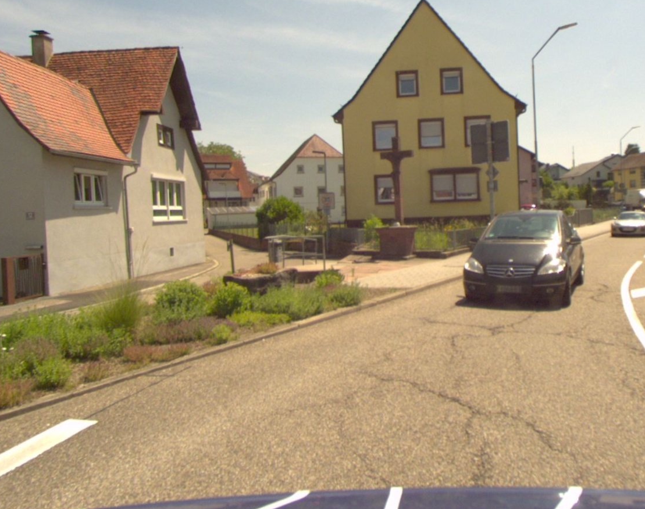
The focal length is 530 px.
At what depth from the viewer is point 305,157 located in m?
78.2

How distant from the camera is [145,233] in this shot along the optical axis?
824 inches

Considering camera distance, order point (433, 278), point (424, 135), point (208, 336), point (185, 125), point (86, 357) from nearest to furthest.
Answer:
point (86, 357)
point (208, 336)
point (433, 278)
point (185, 125)
point (424, 135)

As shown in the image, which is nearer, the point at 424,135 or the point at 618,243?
the point at 618,243

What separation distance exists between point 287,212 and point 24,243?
19.8m

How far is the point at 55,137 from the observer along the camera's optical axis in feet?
54.6

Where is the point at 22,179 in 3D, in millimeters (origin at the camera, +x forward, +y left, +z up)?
(15879, 8038, 2137)

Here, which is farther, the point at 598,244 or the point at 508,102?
the point at 508,102

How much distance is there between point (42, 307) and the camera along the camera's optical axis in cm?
1495

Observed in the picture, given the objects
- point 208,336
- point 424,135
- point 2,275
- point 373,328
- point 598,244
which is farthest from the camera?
point 424,135

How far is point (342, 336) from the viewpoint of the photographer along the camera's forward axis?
24.6 feet

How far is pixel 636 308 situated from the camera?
27.5 feet

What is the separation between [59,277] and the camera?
16406 millimetres

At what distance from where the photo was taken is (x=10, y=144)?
1587 cm

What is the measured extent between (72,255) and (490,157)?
1390 centimetres

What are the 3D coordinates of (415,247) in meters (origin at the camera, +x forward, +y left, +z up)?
(16.75, -3.12, 0.25)

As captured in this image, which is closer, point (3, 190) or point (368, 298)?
point (368, 298)

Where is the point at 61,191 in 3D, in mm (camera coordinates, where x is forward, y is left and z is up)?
(16475, 7305, 1881)

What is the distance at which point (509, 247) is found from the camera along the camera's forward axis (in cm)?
959

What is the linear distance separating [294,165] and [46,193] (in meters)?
63.4

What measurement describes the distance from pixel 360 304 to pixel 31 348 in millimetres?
4476

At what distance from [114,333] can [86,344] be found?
0.30 meters

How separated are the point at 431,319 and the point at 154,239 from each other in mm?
15497
